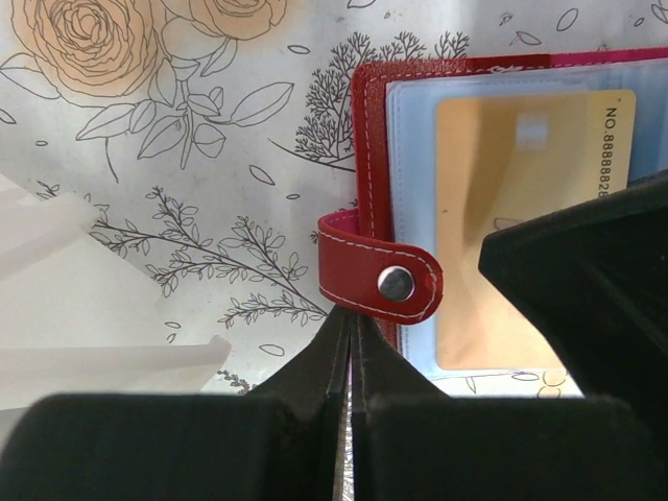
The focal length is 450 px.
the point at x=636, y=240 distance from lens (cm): 7.7
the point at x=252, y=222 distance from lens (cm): 14.1
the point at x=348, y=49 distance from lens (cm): 12.7
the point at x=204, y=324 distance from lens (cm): 15.1
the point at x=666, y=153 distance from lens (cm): 12.6
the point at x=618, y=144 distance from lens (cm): 12.0
